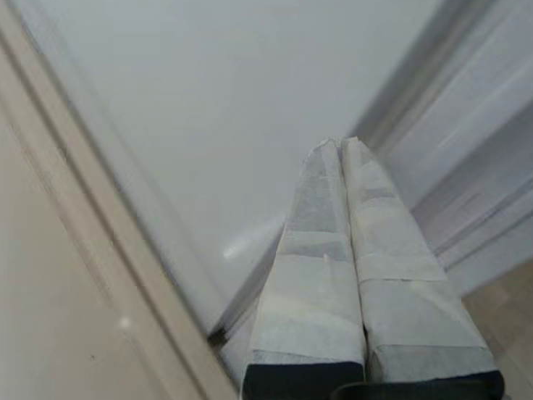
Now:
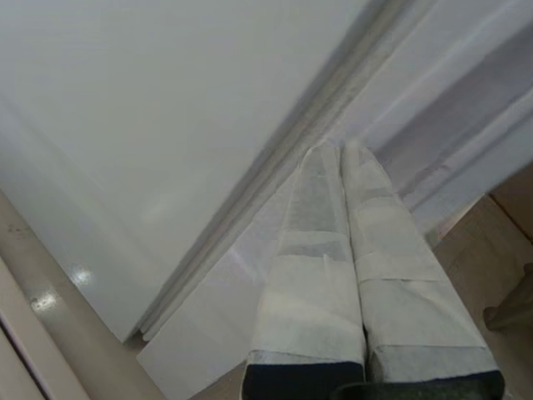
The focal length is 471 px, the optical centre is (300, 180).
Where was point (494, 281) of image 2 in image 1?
out of view
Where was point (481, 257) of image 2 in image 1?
out of view
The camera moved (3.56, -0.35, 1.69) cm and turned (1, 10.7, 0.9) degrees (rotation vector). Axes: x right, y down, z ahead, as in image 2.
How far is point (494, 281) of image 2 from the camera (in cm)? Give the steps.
In image 1: out of view, so can't triangulate
Depth by eye ~ 140.8 cm
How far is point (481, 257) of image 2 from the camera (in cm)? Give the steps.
In image 1: out of view, so can't triangulate
Depth by eye ~ 143.1 cm
